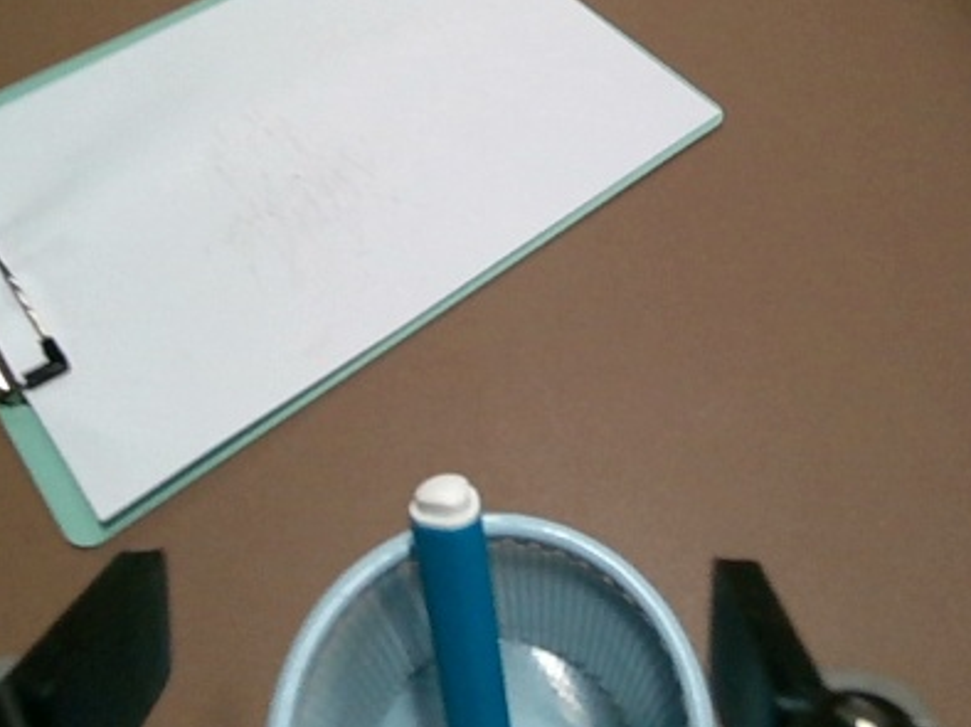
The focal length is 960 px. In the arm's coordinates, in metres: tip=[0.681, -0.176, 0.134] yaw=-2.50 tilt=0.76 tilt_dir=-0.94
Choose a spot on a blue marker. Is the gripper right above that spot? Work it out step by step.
Blue marker: at (447, 508)
Spot straight below the gripper: (460, 656)
Gap right in the image ≈ -0.002 m
Gap up in the image ≈ 0.023 m
Image right, in the arm's axes = (cos(yaw), sin(yaw)) = (cos(-2.50), sin(-2.50)) = (-0.801, -0.598)
Image up, in the arm's axes = (-sin(yaw), cos(yaw)) = (0.598, -0.801)
Move = gap right * image right + gap up * image up = -0.002 * (-0.801, -0.598) + 0.023 * (0.598, -0.801) = (0.015, -0.017) m
New position = tip + move = (0.681, -0.176) + (0.015, -0.017) = (0.696, -0.193) m
Length of the move = sqrt(0.015^2 + (-0.017)^2) = 0.023 m
Lined up (within 0.02 m)? 0.023 >= 0.02, so no
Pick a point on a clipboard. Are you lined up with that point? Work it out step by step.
Clipboard: at (178, 230)
Spot straight below the gripper: (460, 656)
Gap right in the image ≈ -0.120 m
Gap up in the image ≈ 0.184 m
Image right, in the arm's axes = (cos(yaw), sin(yaw)) = (cos(-2.50), sin(-2.50)) = (-0.801, -0.598)
Image up, in the arm's axes = (-sin(yaw), cos(yaw)) = (0.598, -0.801)
Move = gap right * image right + gap up * image up = -0.120 * (-0.801, -0.598) + 0.184 * (0.598, -0.801) = (0.206, -0.076) m
New position = tip + move = (0.681, -0.176) + (0.206, -0.076) = (0.887, -0.252) m
Length of the move = sqrt(0.206^2 + (-0.076)^2) = 0.220 m
Lined up (within 0.02 m)? 0.220 >= 0.02, so no
